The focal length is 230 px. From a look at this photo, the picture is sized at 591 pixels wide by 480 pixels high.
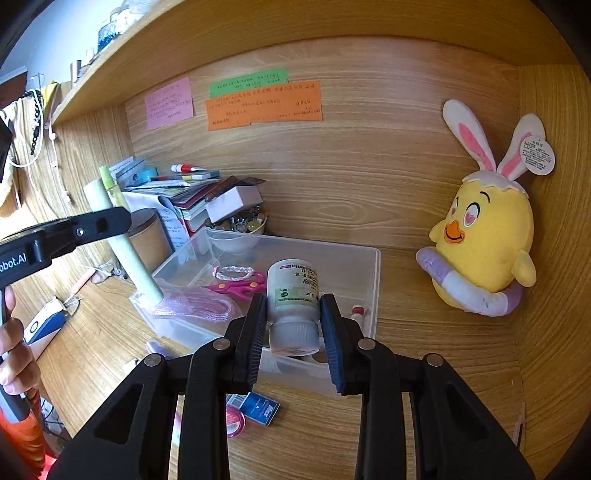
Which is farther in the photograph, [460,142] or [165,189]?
[165,189]

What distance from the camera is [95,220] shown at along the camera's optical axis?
96 millimetres

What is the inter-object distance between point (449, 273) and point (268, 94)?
0.346 metres

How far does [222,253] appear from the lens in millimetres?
362

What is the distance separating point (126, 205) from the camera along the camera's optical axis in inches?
13.17

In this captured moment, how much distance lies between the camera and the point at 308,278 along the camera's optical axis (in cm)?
12.1

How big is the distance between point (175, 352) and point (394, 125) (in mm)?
421

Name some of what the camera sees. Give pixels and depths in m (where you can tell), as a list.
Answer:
- white pill bottle (294, 299): 0.109 m
- bin (371, 281)

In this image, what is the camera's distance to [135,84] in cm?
25.6

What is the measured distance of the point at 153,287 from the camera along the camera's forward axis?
0.152m

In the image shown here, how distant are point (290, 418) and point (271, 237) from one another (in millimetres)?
214

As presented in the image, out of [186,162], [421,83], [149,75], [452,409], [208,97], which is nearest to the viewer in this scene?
[452,409]

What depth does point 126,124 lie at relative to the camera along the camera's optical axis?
0.392 metres

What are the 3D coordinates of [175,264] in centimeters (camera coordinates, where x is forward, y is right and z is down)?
(27.8, -15.5, 2.5)

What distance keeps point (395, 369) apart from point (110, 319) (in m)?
0.404

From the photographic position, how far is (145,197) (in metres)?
0.308

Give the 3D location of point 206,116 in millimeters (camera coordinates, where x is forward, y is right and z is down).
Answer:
(348, -154, -234)

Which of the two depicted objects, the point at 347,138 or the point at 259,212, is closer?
the point at 347,138
